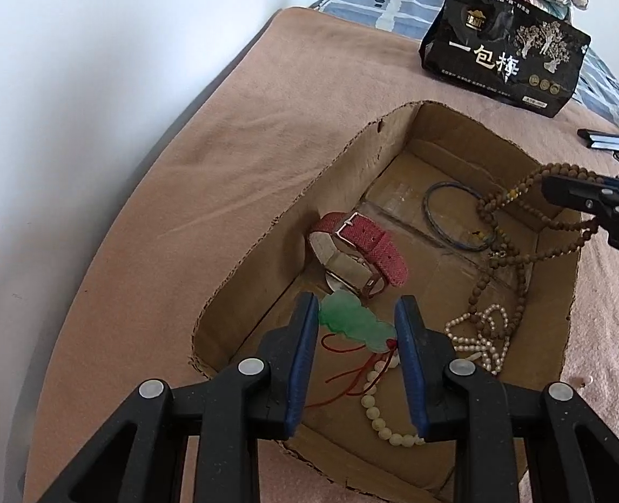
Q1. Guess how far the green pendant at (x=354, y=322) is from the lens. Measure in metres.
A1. 0.120 meters, roughly.

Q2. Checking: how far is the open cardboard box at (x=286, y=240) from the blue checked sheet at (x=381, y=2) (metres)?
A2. 0.709 meters or so.

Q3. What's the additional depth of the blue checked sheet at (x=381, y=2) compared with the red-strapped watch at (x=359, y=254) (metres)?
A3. My estimate is 0.415 meters.

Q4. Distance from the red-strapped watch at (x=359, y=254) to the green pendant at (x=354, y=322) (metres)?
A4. 0.065 meters or so.

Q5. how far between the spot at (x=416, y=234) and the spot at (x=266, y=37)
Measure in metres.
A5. My estimate is 0.342 meters.

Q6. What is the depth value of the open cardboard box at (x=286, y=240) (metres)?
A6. Maybe 0.186 meters.

